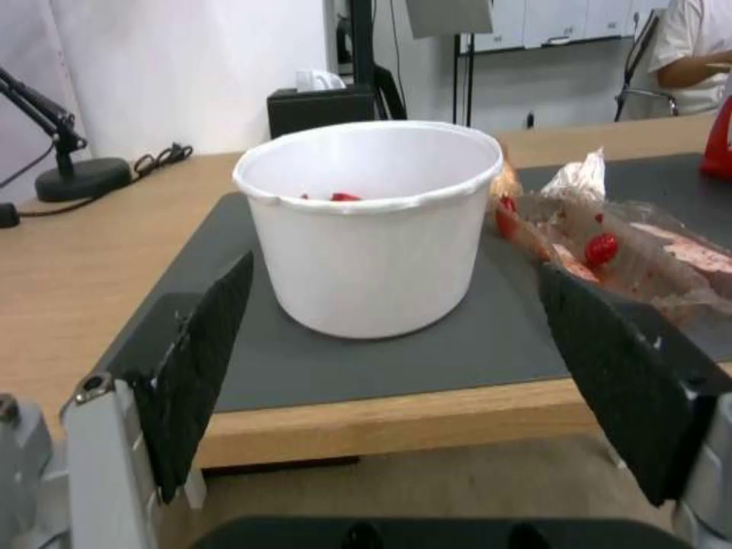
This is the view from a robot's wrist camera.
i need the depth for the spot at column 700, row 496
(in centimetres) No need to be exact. 7 centimetres
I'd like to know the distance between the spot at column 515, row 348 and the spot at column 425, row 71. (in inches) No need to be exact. 115 inches
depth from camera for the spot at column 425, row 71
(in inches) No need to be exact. 114 inches
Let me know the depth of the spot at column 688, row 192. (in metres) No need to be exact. 0.50 metres
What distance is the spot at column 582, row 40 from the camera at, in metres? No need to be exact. 2.81 metres
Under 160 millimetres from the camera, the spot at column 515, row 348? no
